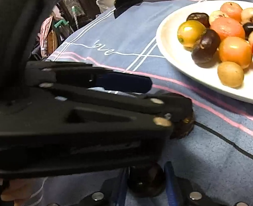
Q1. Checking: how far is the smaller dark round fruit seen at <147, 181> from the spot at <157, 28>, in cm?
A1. 27.2 centimetres

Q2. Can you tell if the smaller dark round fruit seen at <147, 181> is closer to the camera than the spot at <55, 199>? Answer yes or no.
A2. yes

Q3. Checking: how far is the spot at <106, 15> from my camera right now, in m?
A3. 0.492 metres

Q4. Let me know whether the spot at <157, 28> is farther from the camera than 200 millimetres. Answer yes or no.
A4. yes

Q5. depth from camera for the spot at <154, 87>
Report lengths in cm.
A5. 18.4 centimetres

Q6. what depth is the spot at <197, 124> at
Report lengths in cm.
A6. 13.1 centimetres

